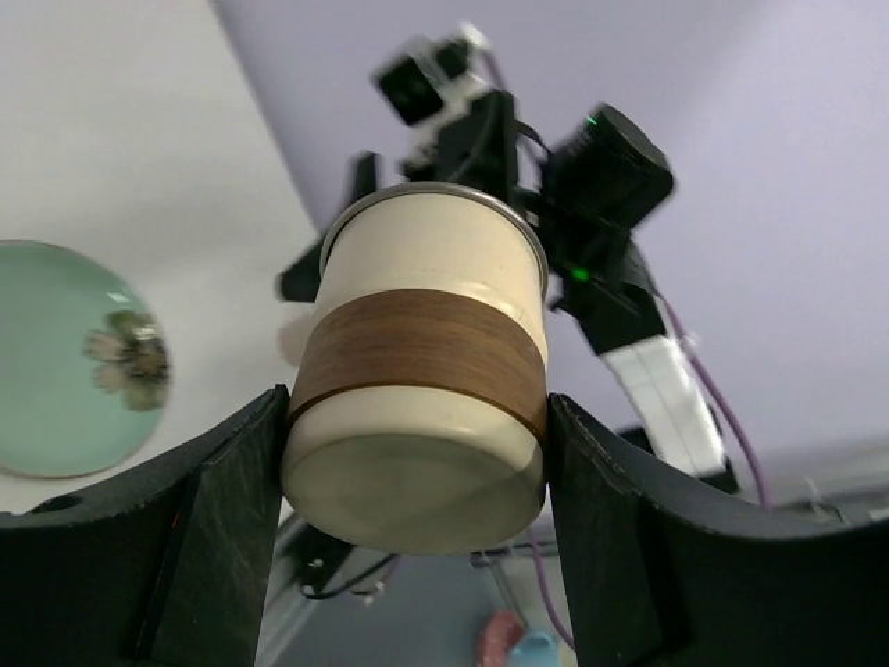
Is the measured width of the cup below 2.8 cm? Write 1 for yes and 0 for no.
0
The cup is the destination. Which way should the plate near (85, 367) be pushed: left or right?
right
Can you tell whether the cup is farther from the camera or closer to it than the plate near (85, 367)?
closer
